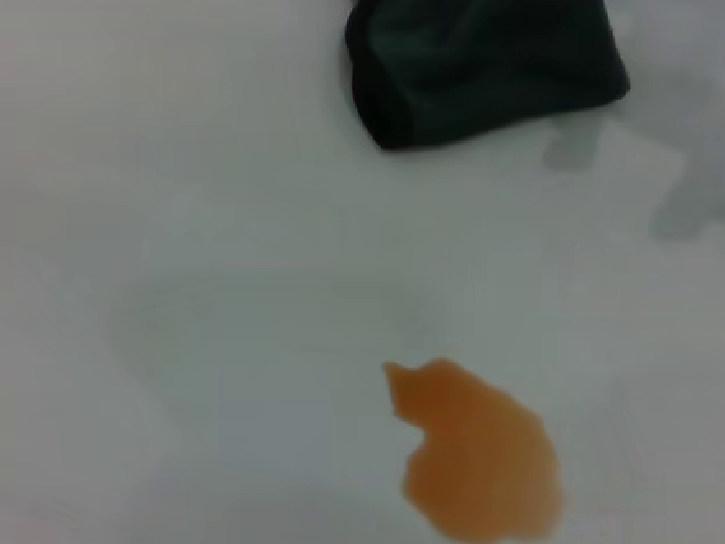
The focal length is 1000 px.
> How wide is the stain at 482,472 where the fingers would close on it? Report lengths in millimeters. Digits only.
45
